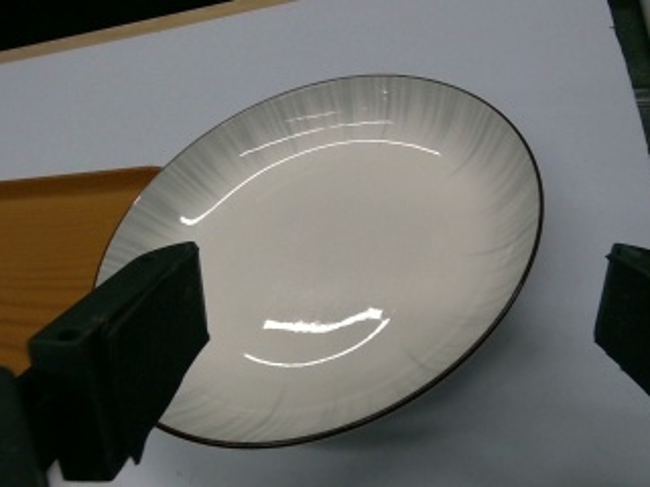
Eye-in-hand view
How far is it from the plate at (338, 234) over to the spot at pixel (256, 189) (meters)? 0.058 meters
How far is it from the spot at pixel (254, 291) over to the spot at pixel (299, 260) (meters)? 0.023 meters
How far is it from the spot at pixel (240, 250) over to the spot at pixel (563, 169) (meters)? 0.153 meters
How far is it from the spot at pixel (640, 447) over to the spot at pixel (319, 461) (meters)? 0.097 meters
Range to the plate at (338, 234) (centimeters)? 19.9 centimeters
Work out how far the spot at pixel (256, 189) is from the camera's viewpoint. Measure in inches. 9.2 inches
